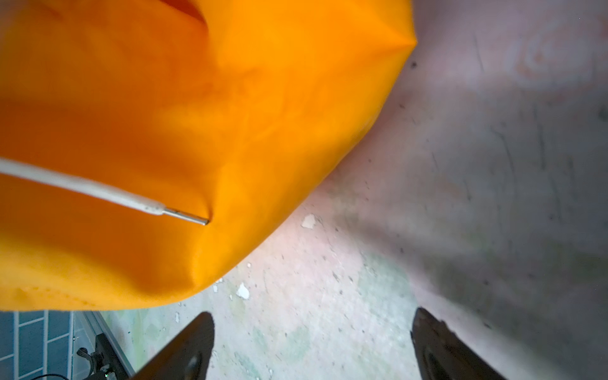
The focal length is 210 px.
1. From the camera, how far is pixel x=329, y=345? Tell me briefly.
It's roughly 14.3 cm from the lens.
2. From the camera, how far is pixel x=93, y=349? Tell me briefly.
It's roughly 39.9 cm from the lens.
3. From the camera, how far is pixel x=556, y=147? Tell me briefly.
It's roughly 8.6 cm from the lens.
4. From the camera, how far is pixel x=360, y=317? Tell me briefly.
It's roughly 13.0 cm from the lens.
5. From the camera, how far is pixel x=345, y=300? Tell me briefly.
It's roughly 13.6 cm from the lens.
